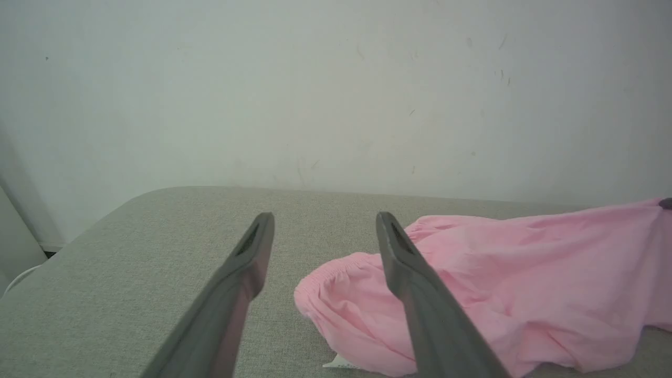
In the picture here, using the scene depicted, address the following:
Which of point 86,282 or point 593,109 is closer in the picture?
point 86,282

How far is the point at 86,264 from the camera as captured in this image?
289 millimetres

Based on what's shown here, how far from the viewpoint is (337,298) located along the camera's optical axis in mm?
205

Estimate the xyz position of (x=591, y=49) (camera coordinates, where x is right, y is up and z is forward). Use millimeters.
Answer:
(500, 299, 468)

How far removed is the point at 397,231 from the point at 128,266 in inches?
12.73

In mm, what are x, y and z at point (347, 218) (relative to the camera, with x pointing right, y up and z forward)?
(18, -26, 379)

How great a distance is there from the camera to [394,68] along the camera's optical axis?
0.502 metres

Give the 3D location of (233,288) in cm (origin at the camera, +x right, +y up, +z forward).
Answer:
(-2.9, -2.5, 7.2)

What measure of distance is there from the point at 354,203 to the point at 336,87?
0.258 metres

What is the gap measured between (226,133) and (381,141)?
0.350 metres

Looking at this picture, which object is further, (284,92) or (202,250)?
(284,92)

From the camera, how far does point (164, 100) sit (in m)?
0.547

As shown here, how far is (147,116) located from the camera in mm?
566

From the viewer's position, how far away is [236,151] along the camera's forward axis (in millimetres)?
599

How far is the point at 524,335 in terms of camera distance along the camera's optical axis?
8.12 inches

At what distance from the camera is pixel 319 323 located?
0.626 feet

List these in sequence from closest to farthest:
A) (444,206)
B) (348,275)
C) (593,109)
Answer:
(348,275) < (444,206) < (593,109)

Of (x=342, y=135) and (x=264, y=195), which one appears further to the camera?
(x=342, y=135)

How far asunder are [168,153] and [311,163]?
1.135ft

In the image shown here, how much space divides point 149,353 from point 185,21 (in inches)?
21.97

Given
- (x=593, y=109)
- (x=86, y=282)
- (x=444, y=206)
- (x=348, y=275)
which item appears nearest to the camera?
(x=348, y=275)

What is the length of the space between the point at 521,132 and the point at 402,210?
14.81 inches

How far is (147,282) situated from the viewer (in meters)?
0.261
